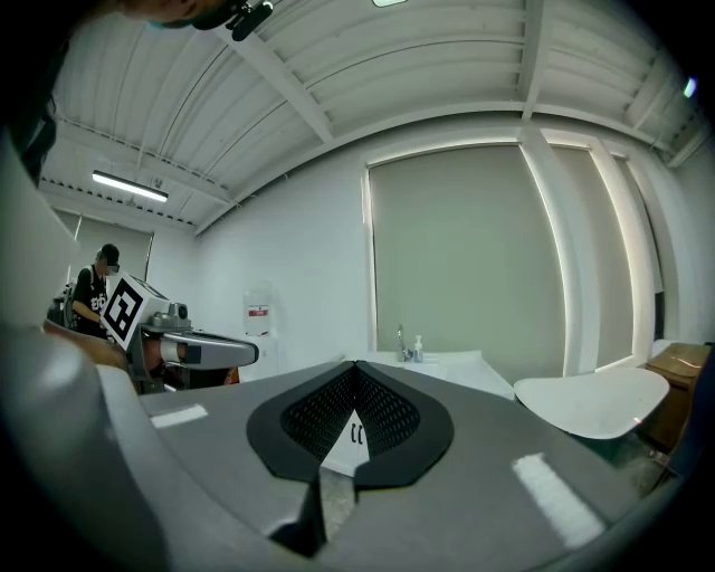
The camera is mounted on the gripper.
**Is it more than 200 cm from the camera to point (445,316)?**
No

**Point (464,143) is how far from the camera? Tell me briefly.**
About 112 cm from the camera.

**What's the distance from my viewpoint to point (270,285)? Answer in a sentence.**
Its depth is about 167 cm.

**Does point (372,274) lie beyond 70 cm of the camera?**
Yes

